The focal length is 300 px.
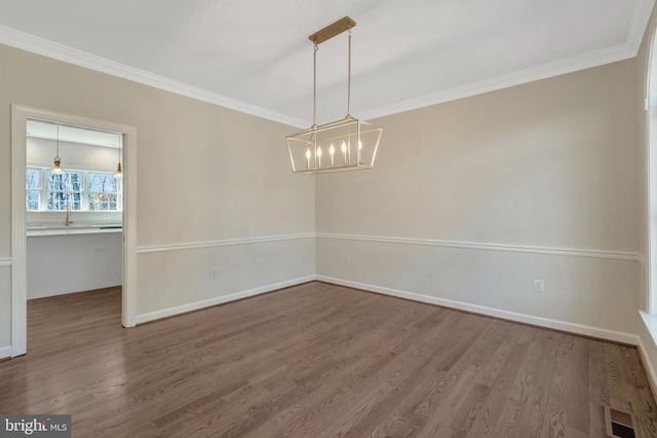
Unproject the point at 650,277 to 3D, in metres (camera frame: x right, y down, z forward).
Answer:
(2.52, 0.45, 2.34)

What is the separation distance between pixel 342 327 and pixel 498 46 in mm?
3221

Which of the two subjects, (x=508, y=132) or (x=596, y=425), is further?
(x=508, y=132)

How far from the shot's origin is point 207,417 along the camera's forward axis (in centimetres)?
186

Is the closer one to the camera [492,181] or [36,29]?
[36,29]

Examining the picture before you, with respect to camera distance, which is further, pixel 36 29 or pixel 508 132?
pixel 508 132

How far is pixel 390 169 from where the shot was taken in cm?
449

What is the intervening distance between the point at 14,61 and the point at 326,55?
9.08 ft

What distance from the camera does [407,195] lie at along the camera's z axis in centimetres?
432

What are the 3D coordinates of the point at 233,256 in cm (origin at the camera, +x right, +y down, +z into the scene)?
(-136, 54, 429)

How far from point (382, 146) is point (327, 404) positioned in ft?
11.7

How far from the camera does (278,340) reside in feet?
9.80

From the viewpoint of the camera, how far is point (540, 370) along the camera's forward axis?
242cm

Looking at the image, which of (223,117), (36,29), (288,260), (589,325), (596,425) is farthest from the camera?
(288,260)

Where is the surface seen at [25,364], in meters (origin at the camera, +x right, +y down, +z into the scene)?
(-2.54, 1.22, 2.50)

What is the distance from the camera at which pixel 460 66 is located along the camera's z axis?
319 centimetres

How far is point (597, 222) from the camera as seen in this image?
2975 millimetres

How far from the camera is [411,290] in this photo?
14.1ft

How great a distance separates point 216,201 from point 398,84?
280 centimetres

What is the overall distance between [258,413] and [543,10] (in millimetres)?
3573

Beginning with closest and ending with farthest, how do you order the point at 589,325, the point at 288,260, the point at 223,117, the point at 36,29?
the point at 36,29 → the point at 589,325 → the point at 223,117 → the point at 288,260

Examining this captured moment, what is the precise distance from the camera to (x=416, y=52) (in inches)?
115

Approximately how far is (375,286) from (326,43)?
3.38m
